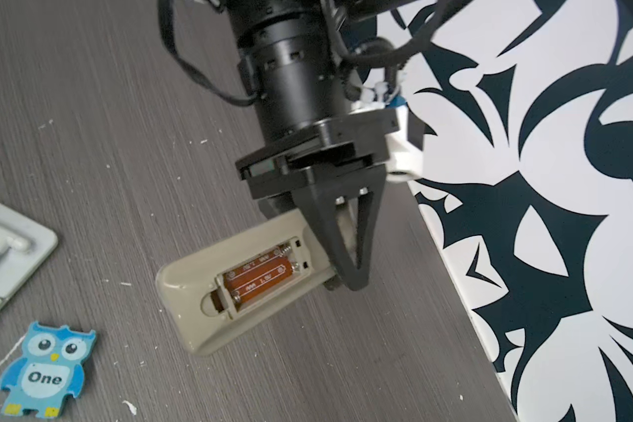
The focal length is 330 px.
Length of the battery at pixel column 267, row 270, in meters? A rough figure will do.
0.04 m.

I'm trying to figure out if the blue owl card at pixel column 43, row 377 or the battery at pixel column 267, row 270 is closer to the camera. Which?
The battery.

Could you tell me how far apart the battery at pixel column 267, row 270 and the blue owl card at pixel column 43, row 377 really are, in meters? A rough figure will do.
0.24 m.

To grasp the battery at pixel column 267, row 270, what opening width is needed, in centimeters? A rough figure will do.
2 cm.

